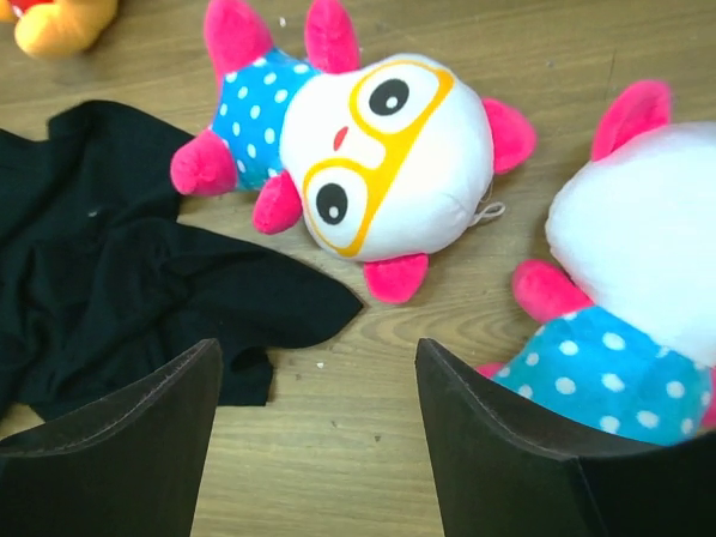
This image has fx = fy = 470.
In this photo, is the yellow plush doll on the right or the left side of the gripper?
left
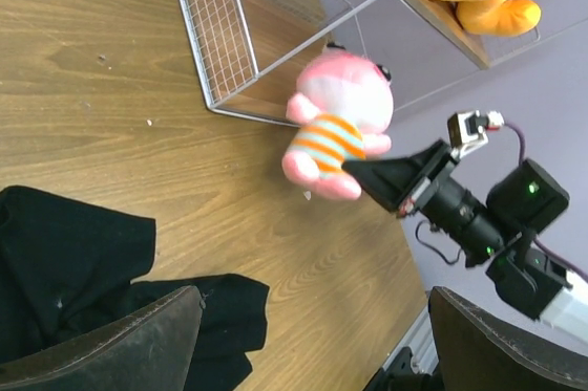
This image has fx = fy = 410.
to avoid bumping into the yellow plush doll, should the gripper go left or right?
left
